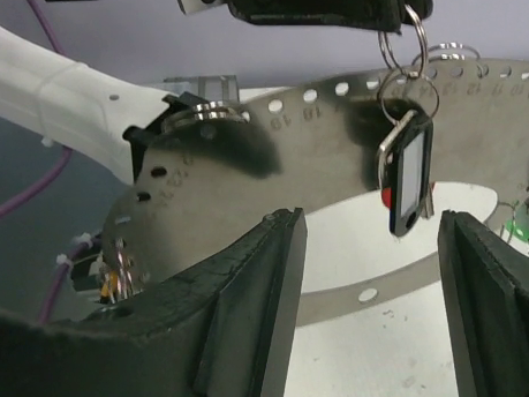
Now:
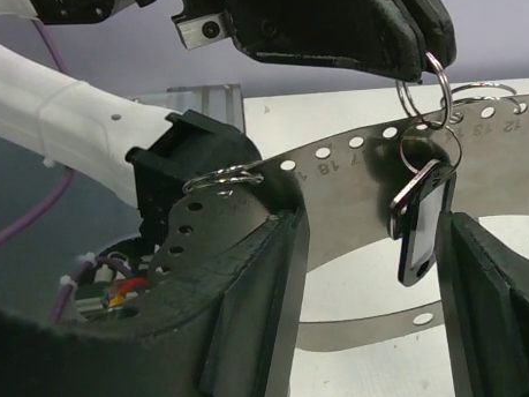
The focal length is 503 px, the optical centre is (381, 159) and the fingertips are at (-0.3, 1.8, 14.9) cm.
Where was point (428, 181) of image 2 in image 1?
[409, 130]
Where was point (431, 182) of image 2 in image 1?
[412, 132]
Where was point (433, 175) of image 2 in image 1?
[413, 125]
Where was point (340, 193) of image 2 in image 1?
[319, 143]
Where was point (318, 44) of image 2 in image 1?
[308, 6]
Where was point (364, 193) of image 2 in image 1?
[341, 146]
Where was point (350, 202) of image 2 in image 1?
[328, 154]
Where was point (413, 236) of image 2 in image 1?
[400, 187]
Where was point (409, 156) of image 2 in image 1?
[389, 108]
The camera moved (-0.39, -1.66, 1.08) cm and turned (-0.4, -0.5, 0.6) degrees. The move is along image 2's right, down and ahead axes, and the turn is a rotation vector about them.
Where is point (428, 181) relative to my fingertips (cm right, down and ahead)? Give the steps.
Same point in image 1: (409, 130)
Lens distortion: small
With the camera's turn undone = (409, 130) rotated by (0.4, 0.5, -0.6) degrees = (413, 126)
Shift in y = 126 - 181 = -55 px
Pixels from centre = 126 - 159 = -33 px
Depth = (focal length * move down - pixels from centre * move ahead) / shift = (503 * (-1.66) - (-33) * 1.08) / (-55) = (-834.98 - (-35.64)) / (-55) = -799.34 / (-55) = 14.5 cm
Right of the camera = (x - centre x) * depth / focal length = (428 - 381) * 14.5 / 503 = 1.4 cm
Down from the camera = (y - centre y) * depth / focal length = (181 - 159) * 14.5 / 503 = 0.6 cm
From the fingertips = (right, down, depth) - fingertips = (1.4, 0.6, 14.5) - (-0.3, 1.8, 14.9) = (1.7, -1.2, -0.4) cm
Between the fingers? maybe
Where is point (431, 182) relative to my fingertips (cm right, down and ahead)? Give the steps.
Same point in image 1: (412, 132)
Lens distortion: small
With the camera's turn undone = (412, 132) rotated by (0.4, 0.5, -0.6) degrees = (416, 128)
Shift in y = 128 - 182 = -54 px
Pixels from centre = 128 - 159 = -31 px
Depth = (focal length * move down - pixels from centre * move ahead) / shift = (503 * (-1.66) - (-31) * 1.08) / (-54) = (-834.98 - (-33.48)) / (-54) = -801.5 / (-54) = 14.8 cm
Right of the camera = (x - centre x) * depth / focal length = (431 - 381) * 14.8 / 503 = 1.5 cm
Down from the camera = (y - centre y) * depth / focal length = (182 - 159) * 14.8 / 503 = 0.7 cm
From the fingertips = (right, down, depth) - fingertips = (1.5, 0.7, 14.8) - (-0.3, 1.8, 14.9) = (1.8, -1.1, -0.1) cm
Between the fingers? maybe
